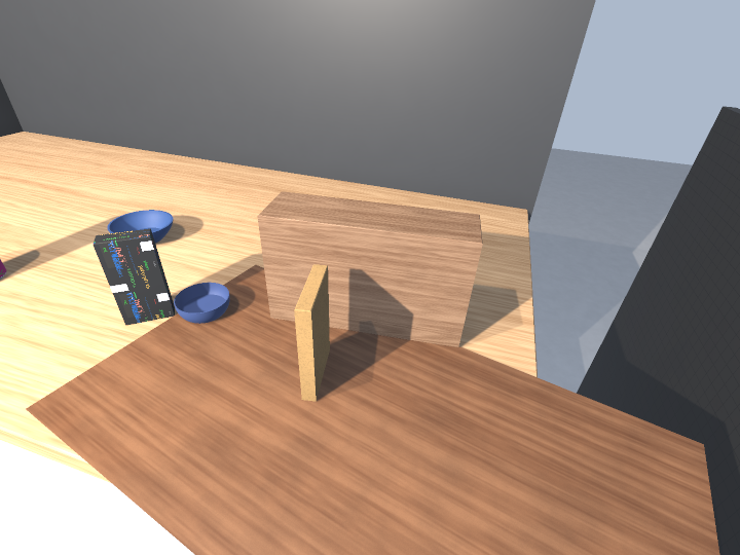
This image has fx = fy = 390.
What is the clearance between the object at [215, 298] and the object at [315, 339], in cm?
13.7 centimetres

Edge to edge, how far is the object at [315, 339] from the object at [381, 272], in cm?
4.1 centimetres

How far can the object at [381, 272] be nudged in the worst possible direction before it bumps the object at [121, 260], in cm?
12.7 centimetres

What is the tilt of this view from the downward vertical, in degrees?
56 degrees

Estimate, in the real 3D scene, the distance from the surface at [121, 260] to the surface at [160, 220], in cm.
27.8 centimetres

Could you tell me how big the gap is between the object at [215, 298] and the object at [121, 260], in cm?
0.5 centimetres

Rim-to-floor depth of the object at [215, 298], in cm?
1.7 centimetres

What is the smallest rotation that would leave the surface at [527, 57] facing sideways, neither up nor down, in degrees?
0 degrees

